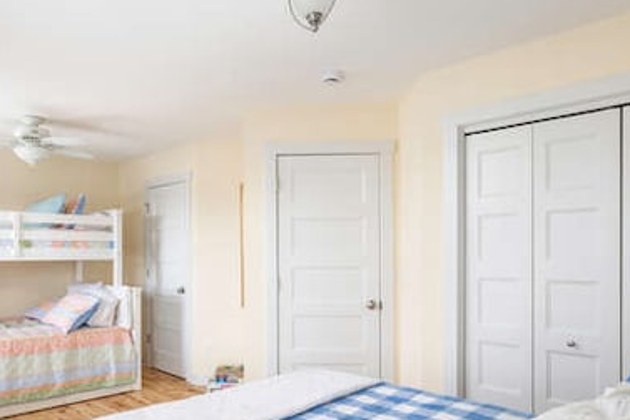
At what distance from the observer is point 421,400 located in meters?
2.08

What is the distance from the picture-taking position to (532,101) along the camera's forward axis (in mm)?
2812

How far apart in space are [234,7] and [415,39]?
0.93 metres

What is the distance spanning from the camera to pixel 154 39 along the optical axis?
2.52 m

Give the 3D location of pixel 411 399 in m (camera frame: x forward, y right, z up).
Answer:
(2.11, 0.38, -0.76)

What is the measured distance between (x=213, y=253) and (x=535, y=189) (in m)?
2.70

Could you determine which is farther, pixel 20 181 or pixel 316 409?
pixel 20 181

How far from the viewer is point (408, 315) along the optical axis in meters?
3.41

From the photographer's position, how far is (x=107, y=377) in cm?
414

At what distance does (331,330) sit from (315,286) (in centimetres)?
32

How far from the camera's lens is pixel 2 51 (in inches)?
99.8

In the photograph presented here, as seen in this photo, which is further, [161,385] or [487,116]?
[161,385]

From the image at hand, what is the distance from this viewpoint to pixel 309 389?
2.13m

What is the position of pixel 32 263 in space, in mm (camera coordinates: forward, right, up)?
(4933, -2838, -535)

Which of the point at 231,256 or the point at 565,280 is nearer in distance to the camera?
the point at 565,280

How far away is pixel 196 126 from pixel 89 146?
1.30 metres

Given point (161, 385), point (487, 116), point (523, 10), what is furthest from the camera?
point (161, 385)

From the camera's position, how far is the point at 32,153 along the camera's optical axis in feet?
12.2

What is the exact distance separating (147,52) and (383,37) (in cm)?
118

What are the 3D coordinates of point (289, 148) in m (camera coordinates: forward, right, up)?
(3.66, -0.19, 0.42)

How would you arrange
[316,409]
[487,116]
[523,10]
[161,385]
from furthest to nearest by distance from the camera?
1. [161,385]
2. [487,116]
3. [523,10]
4. [316,409]

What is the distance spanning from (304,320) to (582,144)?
1.92 metres

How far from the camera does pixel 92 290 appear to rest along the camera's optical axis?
4.60m
